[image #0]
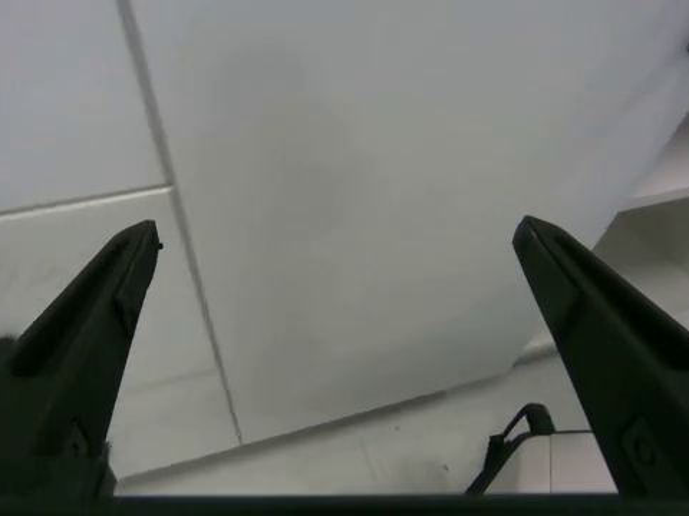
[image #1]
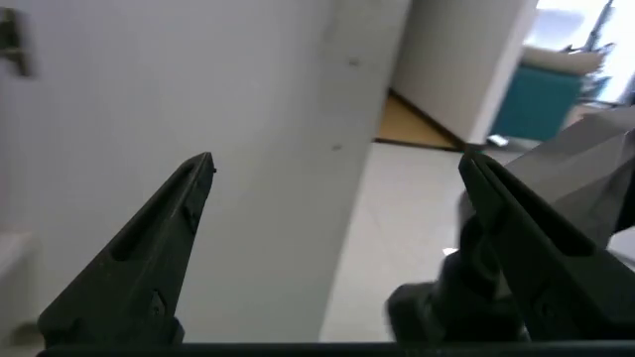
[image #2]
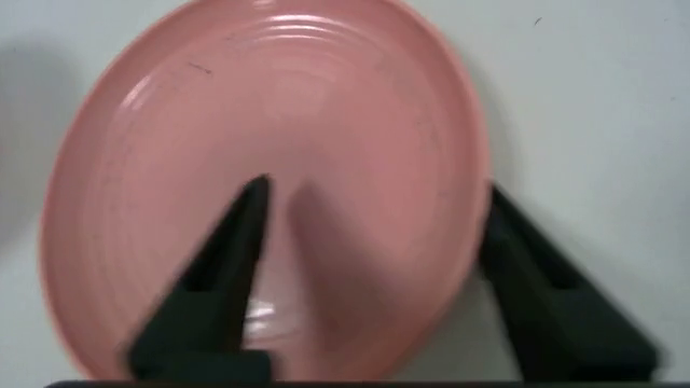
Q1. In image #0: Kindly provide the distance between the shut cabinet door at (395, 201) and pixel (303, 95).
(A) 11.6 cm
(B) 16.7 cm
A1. A

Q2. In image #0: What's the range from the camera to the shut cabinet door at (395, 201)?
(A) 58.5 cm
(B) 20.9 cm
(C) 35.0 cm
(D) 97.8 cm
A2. C

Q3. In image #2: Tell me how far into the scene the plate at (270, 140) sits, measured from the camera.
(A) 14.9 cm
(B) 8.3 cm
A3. A

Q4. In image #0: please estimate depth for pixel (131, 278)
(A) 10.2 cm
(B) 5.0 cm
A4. A

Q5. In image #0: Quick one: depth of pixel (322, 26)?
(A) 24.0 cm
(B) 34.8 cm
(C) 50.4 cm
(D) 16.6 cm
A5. A

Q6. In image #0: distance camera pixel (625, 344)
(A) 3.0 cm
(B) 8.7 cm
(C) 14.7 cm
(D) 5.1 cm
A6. B

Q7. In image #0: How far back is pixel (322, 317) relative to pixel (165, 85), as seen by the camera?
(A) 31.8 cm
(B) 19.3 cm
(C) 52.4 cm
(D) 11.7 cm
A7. B

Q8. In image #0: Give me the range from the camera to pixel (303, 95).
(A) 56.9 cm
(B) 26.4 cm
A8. B

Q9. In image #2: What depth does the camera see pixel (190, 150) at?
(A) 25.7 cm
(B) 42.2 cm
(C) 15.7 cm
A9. C

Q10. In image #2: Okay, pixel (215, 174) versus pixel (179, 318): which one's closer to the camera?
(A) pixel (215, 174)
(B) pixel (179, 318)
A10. B

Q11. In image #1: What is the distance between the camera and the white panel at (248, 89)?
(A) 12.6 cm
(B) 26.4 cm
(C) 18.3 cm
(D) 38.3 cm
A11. D

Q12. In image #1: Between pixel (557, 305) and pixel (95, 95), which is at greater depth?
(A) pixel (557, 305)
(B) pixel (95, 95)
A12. B

